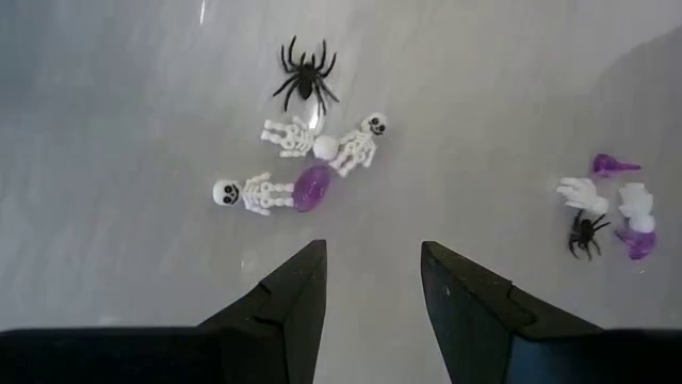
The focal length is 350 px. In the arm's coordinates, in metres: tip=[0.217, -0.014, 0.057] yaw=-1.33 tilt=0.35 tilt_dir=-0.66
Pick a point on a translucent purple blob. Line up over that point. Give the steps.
Translucent purple blob: pixel (311, 189)
Where the gripper would land: (327, 217)
Offset right in the image ≈ -0.009 m
Offset up in the image ≈ 0.015 m
Image right, in the arm's axes = (cos(yaw), sin(yaw)) = (cos(-1.33), sin(-1.33)) = (0.238, -0.971)
Image up, in the arm's axes = (-sin(yaw), cos(yaw)) = (0.971, 0.238)
Move = offset right × image right + offset up × image up = -0.009 × (0.238, -0.971) + 0.015 × (0.971, 0.238) = (0.012, 0.012) m
Target = tip + move = (0.217, -0.014) + (0.012, 0.012) = (0.229, -0.002) m
Distance to move = √(0.012² + 0.012²) = 0.017 m
Lined up before moving (within 0.02 m)? 0.017 < 0.02, so yes
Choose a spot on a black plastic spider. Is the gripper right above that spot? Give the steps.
Black plastic spider: pixel (306, 77)
Where the gripper would land: (327, 217)
Offset right in the image ≈ -0.010 m
Offset up in the image ≈ 0.066 m
Image right, in the arm's axes = (cos(yaw), sin(yaw)) = (cos(-1.33), sin(-1.33)) = (0.238, -0.971)
Image up, in the arm's axes = (-sin(yaw), cos(yaw)) = (0.971, 0.238)
Move = offset right × image right + offset up × image up = -0.010 × (0.238, -0.971) + 0.066 × (0.971, 0.238) = (0.062, 0.025) m
Target = tip + move = (0.217, -0.014) + (0.062, 0.025) = (0.279, 0.011) m
Distance to move = √(0.062² + 0.025²) = 0.067 m
Lined up (within 0.02 m)? 0.067 ≥ 0.02, so no
